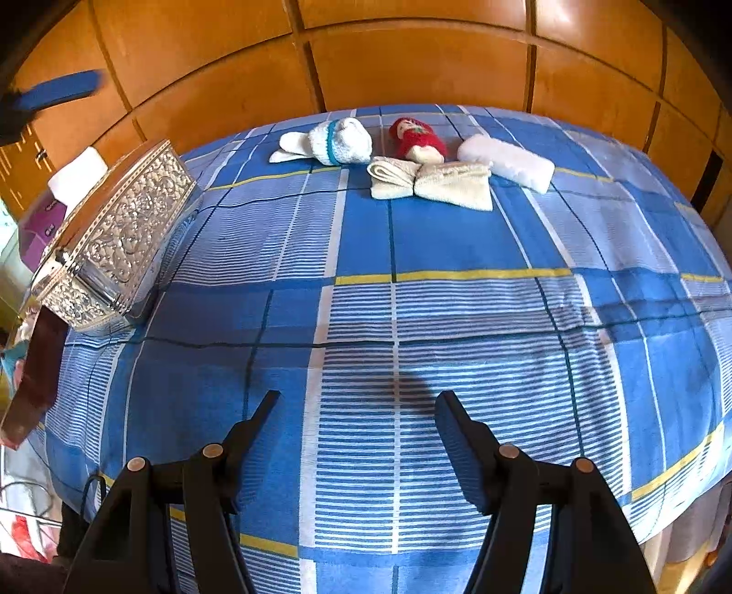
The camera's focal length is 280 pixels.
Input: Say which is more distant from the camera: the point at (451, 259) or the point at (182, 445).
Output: The point at (451, 259) is the more distant one.
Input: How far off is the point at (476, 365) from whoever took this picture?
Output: 5.2 inches or so.
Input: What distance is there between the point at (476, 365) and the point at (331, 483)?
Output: They're about 3.6 inches apart.
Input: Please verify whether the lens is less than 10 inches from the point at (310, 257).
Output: Yes
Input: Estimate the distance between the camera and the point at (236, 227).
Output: 8.8 inches.
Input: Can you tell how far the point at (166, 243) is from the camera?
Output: The depth is 7.6 inches.
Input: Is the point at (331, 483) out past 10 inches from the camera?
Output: No
